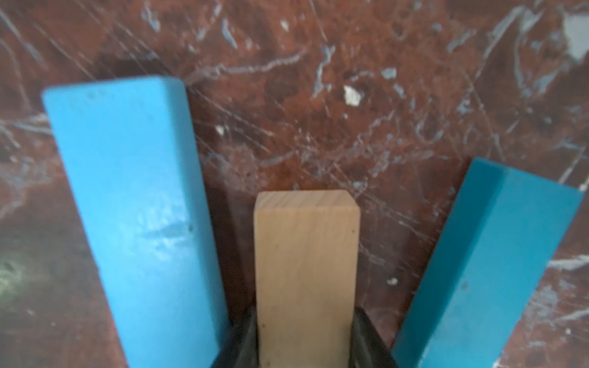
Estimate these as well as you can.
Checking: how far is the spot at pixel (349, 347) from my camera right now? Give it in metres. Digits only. 0.088
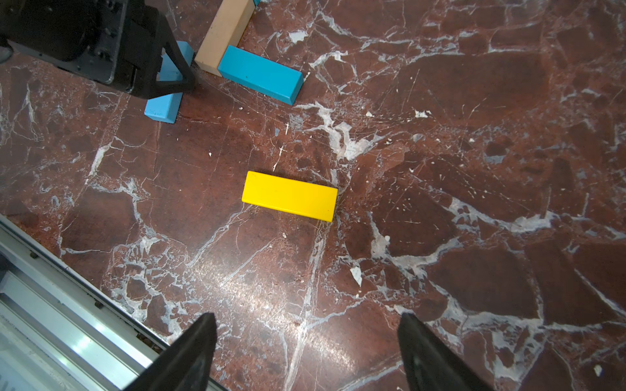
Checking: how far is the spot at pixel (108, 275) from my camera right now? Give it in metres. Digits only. 0.242
